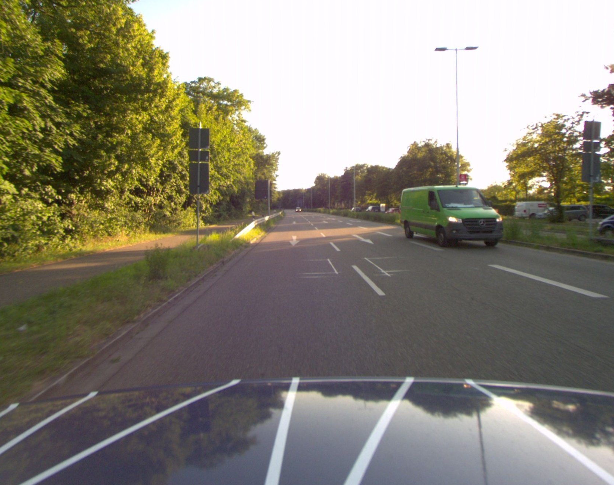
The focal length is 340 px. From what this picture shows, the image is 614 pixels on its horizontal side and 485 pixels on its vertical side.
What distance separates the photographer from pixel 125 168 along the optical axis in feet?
39.1

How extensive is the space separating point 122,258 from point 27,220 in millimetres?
2745

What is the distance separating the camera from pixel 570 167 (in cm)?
2964

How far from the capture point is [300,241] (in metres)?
16.5

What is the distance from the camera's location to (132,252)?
11.9 metres

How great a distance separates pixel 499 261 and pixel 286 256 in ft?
21.3

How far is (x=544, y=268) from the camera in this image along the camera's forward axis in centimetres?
882

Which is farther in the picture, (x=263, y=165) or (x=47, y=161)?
(x=263, y=165)

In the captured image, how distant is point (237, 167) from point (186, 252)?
23.9 metres

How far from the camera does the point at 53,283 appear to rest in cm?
721

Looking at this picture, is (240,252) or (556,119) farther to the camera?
(556,119)

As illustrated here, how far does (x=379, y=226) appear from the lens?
87.0ft

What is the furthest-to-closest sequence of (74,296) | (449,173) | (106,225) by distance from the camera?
(449,173), (106,225), (74,296)

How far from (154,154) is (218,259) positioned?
22.1ft

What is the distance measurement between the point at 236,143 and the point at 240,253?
21041mm

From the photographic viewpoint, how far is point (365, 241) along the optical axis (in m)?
16.0

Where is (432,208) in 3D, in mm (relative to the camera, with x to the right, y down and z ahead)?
(4993, -1399, 13563)

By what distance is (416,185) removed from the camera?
56.5m

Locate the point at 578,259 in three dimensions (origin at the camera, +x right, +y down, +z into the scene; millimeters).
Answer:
(7624, 425, 9846)

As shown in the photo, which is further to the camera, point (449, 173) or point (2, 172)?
point (449, 173)

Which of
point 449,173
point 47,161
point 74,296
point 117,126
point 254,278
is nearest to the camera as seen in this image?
point 74,296

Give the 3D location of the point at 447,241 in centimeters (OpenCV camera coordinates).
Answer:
(523, -9, 1282)

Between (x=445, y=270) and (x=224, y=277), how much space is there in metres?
5.57
